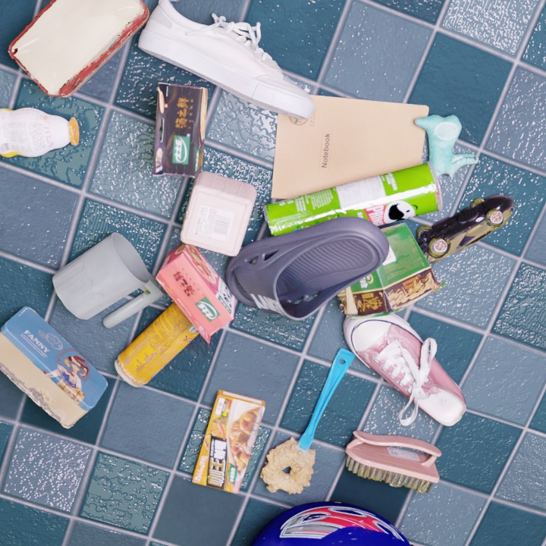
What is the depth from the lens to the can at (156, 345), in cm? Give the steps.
Edge pixels: (121, 378), (186, 317)
Actual size across the view ≈ 12.9 cm
Apparent size = √((186 - 121)² + (378 - 317)²) = 89 px
Focal length ≈ 700 px
Distance from the camera = focal length × actual size / apparent size = 700 × 12.9 / 89 = 101.5 cm
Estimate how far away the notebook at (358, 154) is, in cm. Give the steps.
Edge pixels: (275, 147), (424, 147)
Actual size across the view ≈ 20.8 cm
Apparent size = 424 - 275 = 149 px
Distance from the camera = focal length × actual size / apparent size = 700 × 20.8 / 149 = 97.7 cm
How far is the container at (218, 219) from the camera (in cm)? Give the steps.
Edge pixels: (228, 177), (207, 250)
Actual size across the view ≈ 10.1 cm
Apparent size = √((228 - 207)² + (250 - 177)²) = 76 px
Distance from the camera = focal length × actual size / apparent size = 700 × 10.1 / 76 = 93.0 cm
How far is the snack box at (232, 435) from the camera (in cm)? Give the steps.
Edge pixels: (242, 395), (214, 488)
Actual size across the view ≈ 14.9 cm
Apparent size = √((242 - 214)² + (488 - 395)²) = 97 px
Distance from the camera = focal length × actual size / apparent size = 700 × 14.9 / 97 = 107.5 cm
